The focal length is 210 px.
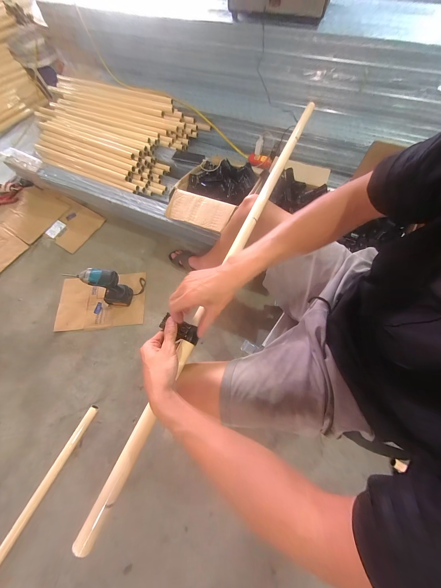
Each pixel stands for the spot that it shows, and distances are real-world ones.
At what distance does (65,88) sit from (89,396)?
1.628 metres

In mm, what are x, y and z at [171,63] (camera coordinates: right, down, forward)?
(-250, -1167, 1075)

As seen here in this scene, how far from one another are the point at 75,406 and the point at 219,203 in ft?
3.200

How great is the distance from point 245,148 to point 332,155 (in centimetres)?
44.3

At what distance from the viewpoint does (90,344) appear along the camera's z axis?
3.068 feet

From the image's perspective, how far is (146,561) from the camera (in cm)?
67.4

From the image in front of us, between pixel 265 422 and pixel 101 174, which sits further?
pixel 101 174

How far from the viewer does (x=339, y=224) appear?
13.32 inches

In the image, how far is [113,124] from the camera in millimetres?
1117

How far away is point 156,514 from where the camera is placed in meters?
0.668

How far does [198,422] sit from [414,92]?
143.6 centimetres

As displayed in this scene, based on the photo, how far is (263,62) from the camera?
948mm

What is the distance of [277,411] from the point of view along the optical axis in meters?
0.368

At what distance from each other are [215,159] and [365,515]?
1.175 meters

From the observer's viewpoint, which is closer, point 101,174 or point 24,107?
point 101,174

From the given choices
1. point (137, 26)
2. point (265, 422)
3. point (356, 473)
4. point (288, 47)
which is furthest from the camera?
point (137, 26)

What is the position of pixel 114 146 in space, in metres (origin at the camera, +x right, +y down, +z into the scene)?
(-0.509, -0.708, 1.022)

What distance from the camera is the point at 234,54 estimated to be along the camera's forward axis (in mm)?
975

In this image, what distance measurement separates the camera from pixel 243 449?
0.885 ft

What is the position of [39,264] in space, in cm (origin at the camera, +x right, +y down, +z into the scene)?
(-91.0, -14.9, 107.2)

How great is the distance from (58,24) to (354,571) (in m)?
2.110

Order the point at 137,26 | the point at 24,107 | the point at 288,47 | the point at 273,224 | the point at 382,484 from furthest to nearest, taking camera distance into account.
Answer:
the point at 24,107 > the point at 137,26 > the point at 288,47 > the point at 273,224 > the point at 382,484
